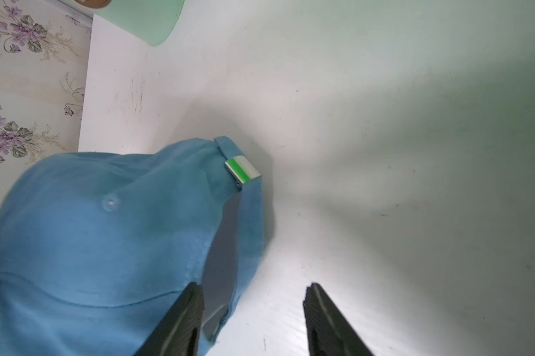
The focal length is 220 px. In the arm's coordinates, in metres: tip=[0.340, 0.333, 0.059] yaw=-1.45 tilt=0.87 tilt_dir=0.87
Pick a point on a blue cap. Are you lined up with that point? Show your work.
Blue cap: pixel (106, 226)
Spot straight below the gripper: (305, 266)
Error right in the picture ≈ -0.050 m
Error up in the picture ≈ 0.026 m
Picture right, in the arm's axes = (cos(yaw), sin(yaw)) = (cos(-1.45), sin(-1.45)) = (0.121, -0.993)
Picture up, in the arm's axes = (-sin(yaw), cos(yaw)) = (0.993, 0.121)
Move = error right * picture right + error up * picture up = -0.050 * (0.121, -0.993) + 0.026 * (0.993, 0.121) = (0.020, 0.053) m
New position = tip + move = (0.340, 0.333) + (0.020, 0.053) = (0.360, 0.386) m
Distance to move = sqrt(0.020^2 + 0.053^2) = 0.057 m
Lined up (within 0.02 m)? 0.057 >= 0.02, so no
